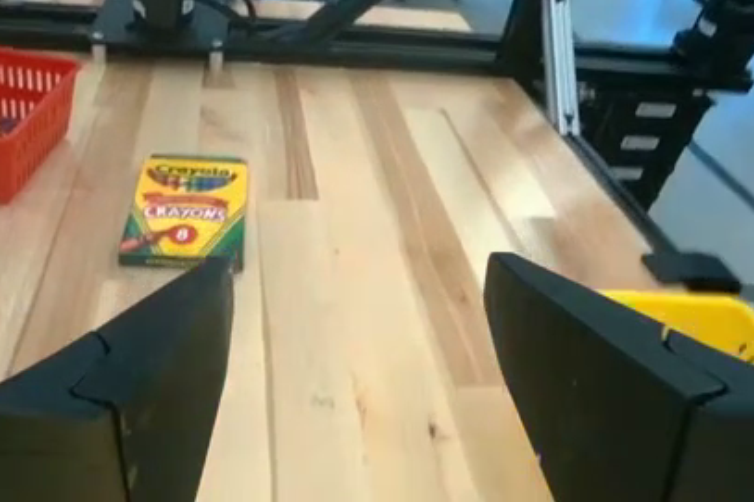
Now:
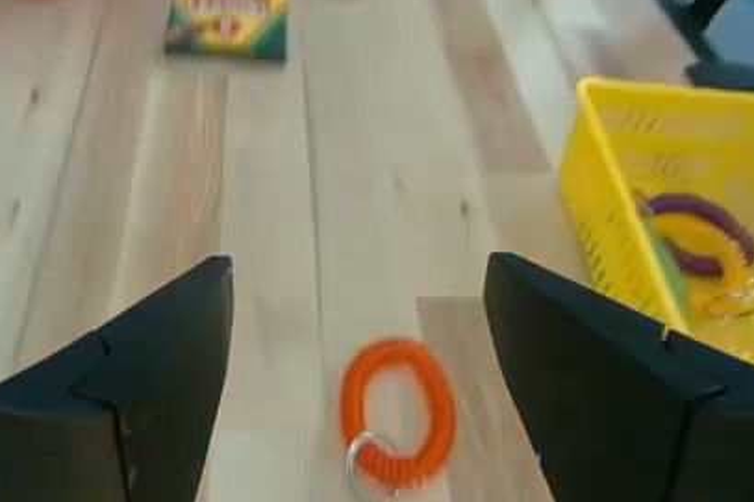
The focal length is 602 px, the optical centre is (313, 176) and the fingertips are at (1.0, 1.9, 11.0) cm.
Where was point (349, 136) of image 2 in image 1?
[307, 348]
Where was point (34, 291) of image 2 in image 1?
out of view
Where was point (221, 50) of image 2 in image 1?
[176, 259]
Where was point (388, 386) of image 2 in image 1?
out of view
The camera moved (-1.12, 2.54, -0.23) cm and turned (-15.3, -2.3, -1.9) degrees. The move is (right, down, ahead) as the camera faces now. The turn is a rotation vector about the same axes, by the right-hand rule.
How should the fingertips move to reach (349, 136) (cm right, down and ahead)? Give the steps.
Match in image 1: (307, 348)
Lens distortion: small
Corrected for the turn = (307, 348) rotated by (15.3, 2.3, 1.9) degrees = (328, 183)
Shift in y = 183 - 136 = 47 px
Pixels from centre = 183 - 176 = 7 px
Depth = (focal length × move down - pixels from centre × move ahead) / shift = (602 × 2.54 - 7 × (-0.23)) / 47 = (1529.08 - (-1.61)) / 47 = 1530.69 / 47 = 32.6 cm
Right of the camera = (x - centre x) × depth / focal length = (349 - 313) × 32.6 / 602 = 1.9 cm
Down from the camera = (y - centre y) × depth / focal length = (136 - 176) × 32.6 / 602 = -2.2 cm
From the fingertips = (right, down, depth) - fingertips = (1.9, -2.2, 32.6) - (1.0, 1.9, 11.0) = (0.9, -4.1, 21.6) cm
Would closing now pinch that exact spot? no
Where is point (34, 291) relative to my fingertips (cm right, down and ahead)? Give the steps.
Match in image 1: out of view, so can't triangulate
Depth by eye ≈ 25.0 cm
Right of the camera = (x - centre x) × depth / focal length = (34 - 313) × 25.0 / 602 = -11.6 cm
Down from the camera = (y - centre y) × depth / focal length = (291 - 176) × 25.0 / 602 = 4.8 cm
From the fingertips = (right, down, depth) - fingertips = (-11.6, 4.8, 25.0) - (1.0, 1.9, 11.0) = (-12.6, 2.9, 14.0) cm
Would closing now pinch that exact spot? no
